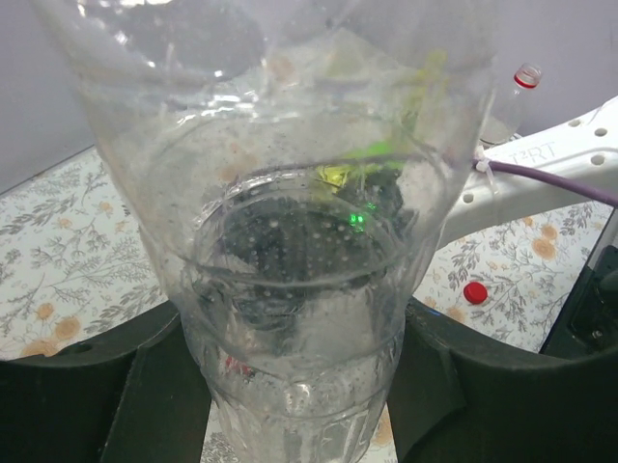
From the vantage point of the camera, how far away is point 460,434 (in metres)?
0.071

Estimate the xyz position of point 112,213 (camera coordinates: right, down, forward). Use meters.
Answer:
(-0.279, -0.031, 0.556)

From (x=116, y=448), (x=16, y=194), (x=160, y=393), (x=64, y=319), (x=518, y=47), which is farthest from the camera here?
(x=518, y=47)

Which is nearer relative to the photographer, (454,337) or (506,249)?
(454,337)

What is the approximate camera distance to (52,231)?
20.87 inches

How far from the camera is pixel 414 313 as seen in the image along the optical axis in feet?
0.339

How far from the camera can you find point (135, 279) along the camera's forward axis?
0.508 meters

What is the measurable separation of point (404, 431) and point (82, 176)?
62.3cm

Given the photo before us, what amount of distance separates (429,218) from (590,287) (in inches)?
17.64

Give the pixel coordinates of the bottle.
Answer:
[291,242]

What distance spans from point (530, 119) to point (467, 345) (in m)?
0.862

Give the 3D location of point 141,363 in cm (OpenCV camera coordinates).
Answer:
(-3.3, 2.6, 7.7)

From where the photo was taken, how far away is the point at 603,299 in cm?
56.7

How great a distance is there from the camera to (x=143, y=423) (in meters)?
0.078

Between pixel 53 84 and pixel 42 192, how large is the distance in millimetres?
157

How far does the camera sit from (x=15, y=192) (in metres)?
0.556

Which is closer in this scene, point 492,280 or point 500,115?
point 500,115

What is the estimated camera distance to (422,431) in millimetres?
89
